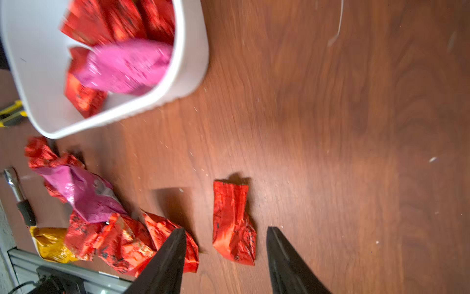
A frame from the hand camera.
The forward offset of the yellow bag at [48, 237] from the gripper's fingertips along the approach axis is 12 cm.
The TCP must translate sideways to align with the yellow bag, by 30 cm left.
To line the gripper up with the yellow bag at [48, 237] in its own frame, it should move 30 cm left and 17 cm down.
